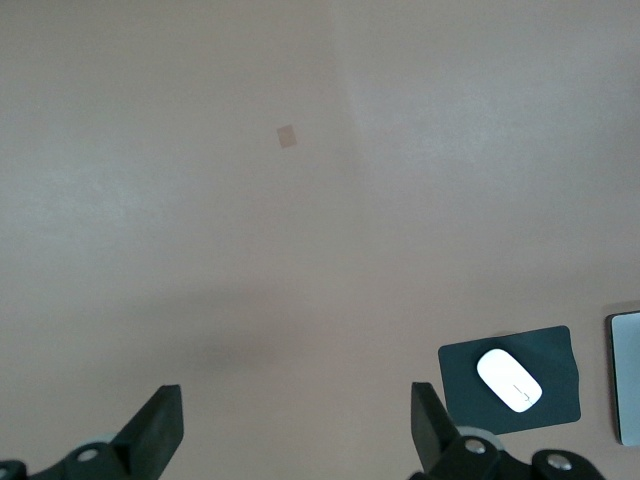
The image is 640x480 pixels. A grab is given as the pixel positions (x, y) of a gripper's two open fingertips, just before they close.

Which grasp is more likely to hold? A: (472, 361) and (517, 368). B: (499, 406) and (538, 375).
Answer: B

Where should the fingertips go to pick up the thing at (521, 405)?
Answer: [[486, 392], [523, 359]]

